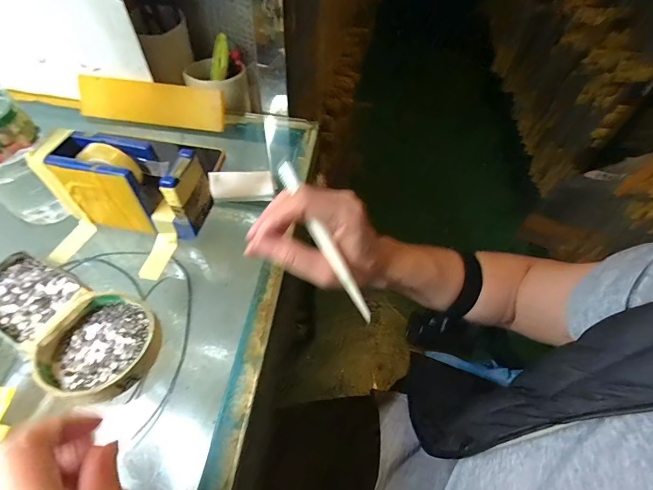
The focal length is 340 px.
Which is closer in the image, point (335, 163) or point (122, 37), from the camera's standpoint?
point (122, 37)

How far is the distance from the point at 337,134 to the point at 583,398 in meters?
0.594

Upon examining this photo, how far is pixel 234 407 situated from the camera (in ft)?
0.847

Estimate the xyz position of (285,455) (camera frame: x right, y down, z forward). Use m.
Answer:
(-0.047, 0.244, 0.395)

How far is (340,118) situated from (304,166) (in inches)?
11.40

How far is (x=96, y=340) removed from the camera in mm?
271

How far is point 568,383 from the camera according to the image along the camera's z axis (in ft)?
0.666

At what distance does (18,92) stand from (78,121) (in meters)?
0.081

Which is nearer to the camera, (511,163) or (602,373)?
(602,373)

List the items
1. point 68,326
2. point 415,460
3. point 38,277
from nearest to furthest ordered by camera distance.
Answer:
point 68,326 < point 38,277 < point 415,460

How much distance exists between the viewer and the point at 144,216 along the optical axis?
1.047 ft

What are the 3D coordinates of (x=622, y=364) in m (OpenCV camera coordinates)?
(0.159, 0.064, 0.183)

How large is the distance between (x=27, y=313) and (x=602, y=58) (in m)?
1.287

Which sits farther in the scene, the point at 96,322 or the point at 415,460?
the point at 415,460

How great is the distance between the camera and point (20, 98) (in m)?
0.482

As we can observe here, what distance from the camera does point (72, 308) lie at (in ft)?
0.886

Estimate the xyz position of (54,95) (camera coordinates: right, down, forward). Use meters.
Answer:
(-0.376, -0.208, 0.472)

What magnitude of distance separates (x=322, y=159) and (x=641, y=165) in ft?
2.416

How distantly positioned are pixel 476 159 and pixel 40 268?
49.76 inches

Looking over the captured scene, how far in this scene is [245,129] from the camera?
0.461 m

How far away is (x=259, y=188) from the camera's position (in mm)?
373

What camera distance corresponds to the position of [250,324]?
298 mm

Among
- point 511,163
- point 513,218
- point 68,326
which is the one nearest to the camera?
point 68,326
